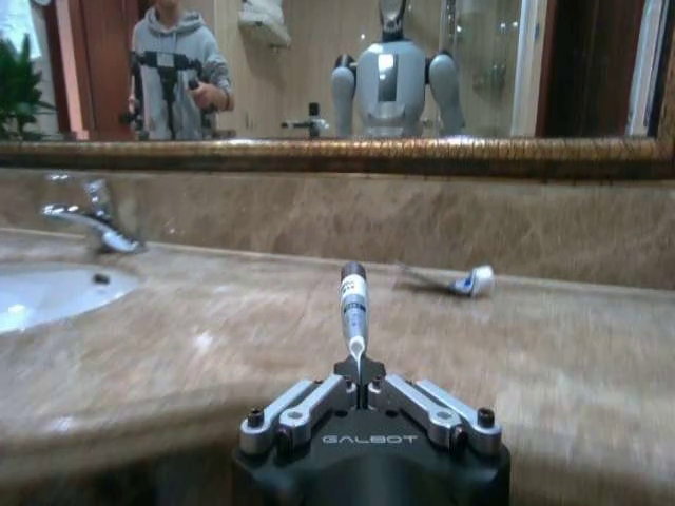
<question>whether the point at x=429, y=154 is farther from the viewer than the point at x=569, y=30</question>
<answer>No</answer>
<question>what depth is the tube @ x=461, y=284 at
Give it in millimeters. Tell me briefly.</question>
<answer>Measured from the camera, the tube @ x=461, y=284 is 533 mm away.</answer>
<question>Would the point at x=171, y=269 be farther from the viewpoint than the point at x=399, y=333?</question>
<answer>Yes</answer>
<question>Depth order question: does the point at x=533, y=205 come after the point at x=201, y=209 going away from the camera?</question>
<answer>No</answer>
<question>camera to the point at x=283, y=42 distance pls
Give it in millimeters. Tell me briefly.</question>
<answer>From where the picture was taken, the point at x=283, y=42 is about 2663 mm away.</answer>
